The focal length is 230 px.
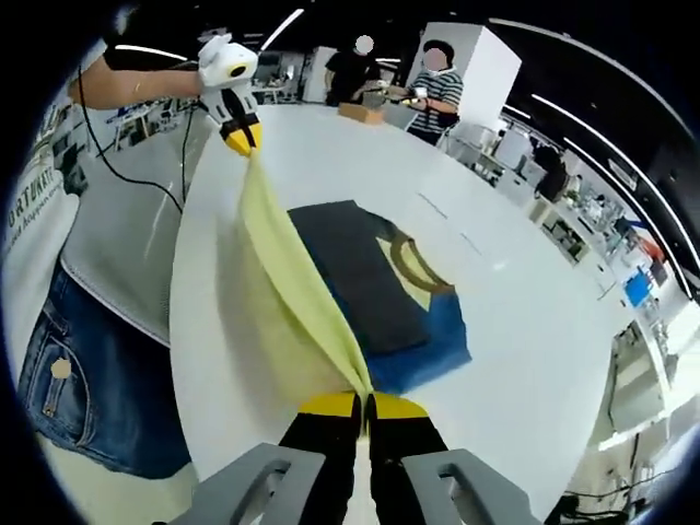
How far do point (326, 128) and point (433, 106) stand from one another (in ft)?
2.831

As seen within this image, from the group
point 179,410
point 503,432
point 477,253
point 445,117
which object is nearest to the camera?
point 179,410

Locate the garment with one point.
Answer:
(295,284)

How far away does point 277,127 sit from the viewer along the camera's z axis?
77.1cm

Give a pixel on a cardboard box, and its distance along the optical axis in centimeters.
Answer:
(361,109), 111.7 centimeters

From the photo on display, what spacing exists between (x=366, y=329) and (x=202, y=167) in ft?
1.900

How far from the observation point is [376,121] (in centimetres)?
119.0

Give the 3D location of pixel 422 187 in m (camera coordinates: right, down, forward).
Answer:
(0.180, -0.272, 0.607)

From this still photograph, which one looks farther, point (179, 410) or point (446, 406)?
point (446, 406)

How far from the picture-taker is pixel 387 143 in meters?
0.874

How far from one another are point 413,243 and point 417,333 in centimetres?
18.4

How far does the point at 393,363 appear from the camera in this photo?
24.3cm

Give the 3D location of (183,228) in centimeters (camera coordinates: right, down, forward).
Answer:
(-30.3, -9.4, 30.4)

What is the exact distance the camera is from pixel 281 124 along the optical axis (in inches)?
32.42

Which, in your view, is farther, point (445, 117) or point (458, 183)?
point (445, 117)

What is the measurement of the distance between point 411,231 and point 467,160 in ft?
8.501

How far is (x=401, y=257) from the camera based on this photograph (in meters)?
0.367

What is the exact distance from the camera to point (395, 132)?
1.115 meters

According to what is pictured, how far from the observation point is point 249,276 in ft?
0.915
